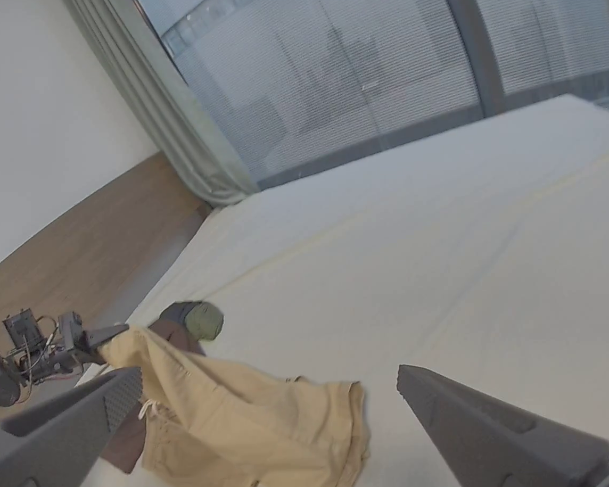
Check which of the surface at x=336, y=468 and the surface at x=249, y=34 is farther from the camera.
the surface at x=249, y=34
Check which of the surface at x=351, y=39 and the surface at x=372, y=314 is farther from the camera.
the surface at x=351, y=39
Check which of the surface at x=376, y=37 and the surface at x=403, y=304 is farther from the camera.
the surface at x=376, y=37
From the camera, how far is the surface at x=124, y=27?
95.4 centimeters
